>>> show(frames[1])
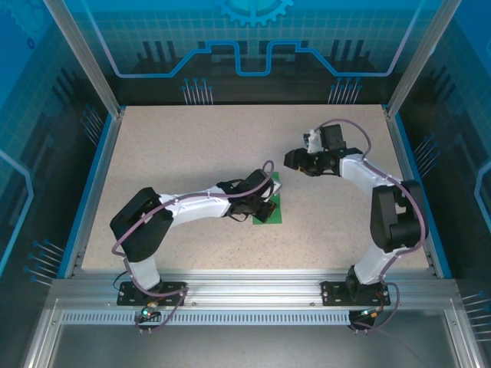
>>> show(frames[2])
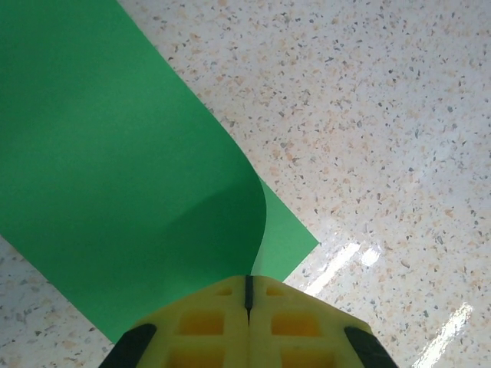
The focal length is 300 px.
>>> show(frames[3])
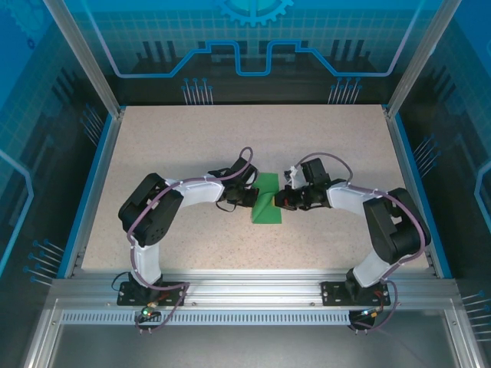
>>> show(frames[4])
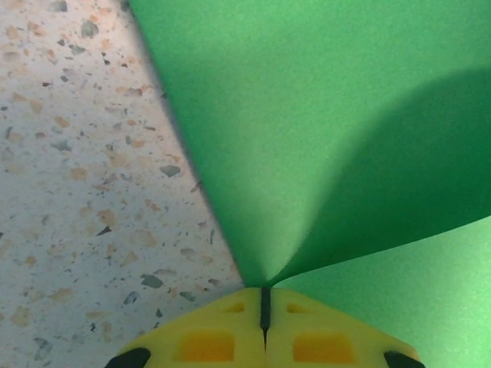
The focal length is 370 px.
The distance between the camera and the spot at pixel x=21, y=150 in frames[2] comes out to 5 inches.
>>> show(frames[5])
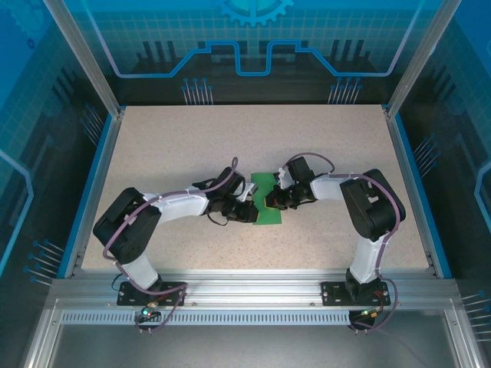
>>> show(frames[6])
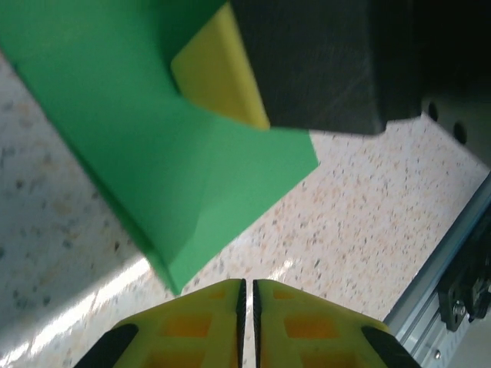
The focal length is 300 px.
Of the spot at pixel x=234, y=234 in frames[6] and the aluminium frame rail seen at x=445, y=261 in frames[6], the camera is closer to the spot at pixel x=234, y=234 in frames[6].
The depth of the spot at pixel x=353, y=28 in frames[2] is 6 inches.
